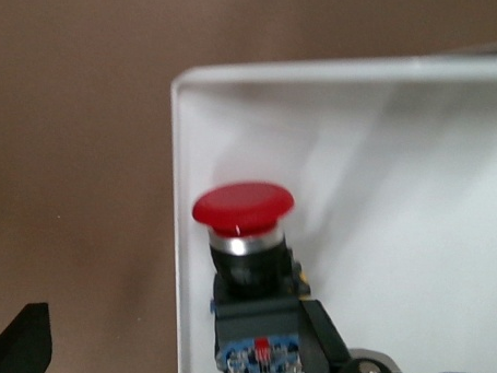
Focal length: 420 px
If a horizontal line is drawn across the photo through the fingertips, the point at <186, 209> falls above it.
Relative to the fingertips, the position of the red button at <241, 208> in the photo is higher.
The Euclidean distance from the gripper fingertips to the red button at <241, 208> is 1.9 inches.
